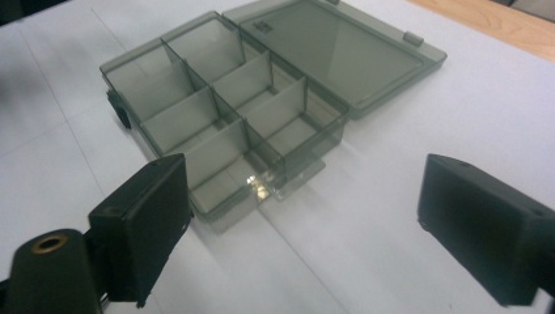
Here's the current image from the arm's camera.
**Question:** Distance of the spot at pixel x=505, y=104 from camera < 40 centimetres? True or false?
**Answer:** true

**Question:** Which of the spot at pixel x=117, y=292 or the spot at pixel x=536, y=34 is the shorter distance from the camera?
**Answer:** spot at pixel x=117, y=292

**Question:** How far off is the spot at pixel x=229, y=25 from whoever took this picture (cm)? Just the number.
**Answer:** 29.1

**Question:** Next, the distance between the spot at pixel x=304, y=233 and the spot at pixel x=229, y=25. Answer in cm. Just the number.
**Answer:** 21.9

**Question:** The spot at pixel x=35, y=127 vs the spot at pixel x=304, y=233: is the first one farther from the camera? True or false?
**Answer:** true

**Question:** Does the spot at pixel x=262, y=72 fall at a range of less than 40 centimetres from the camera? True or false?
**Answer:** true

